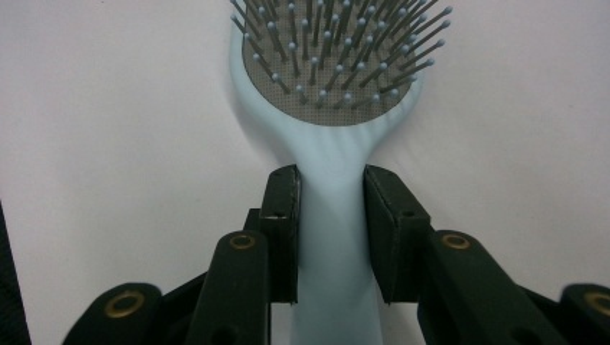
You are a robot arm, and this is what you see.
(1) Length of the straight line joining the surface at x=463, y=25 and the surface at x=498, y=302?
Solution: 127 mm.
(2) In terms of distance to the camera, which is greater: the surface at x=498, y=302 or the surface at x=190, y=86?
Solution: The surface at x=190, y=86.
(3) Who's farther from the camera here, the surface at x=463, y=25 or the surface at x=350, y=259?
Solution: The surface at x=463, y=25.
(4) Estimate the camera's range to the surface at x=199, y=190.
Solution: 115 mm.
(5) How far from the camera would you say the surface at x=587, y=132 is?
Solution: 121 mm.
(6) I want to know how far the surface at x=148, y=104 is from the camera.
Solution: 125 mm.
